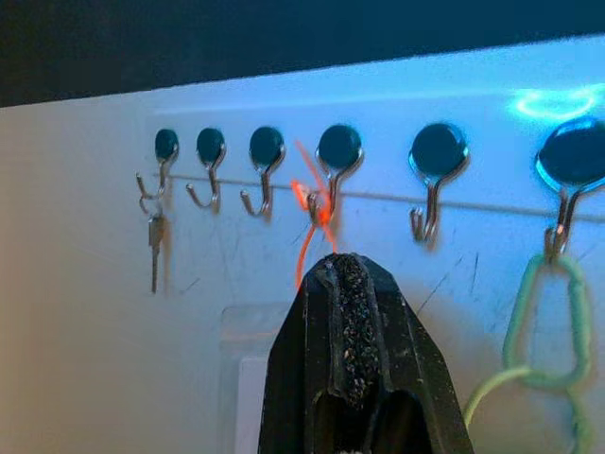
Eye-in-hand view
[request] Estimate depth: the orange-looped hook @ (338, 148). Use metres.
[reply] 0.148 m
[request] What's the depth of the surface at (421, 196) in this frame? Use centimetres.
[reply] 13.1 cm
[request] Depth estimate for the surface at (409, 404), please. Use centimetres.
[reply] 6.4 cm
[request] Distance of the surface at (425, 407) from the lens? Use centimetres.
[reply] 6.3 cm
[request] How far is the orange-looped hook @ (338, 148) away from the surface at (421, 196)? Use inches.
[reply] 1.5 in
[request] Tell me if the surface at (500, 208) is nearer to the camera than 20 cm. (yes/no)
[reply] yes
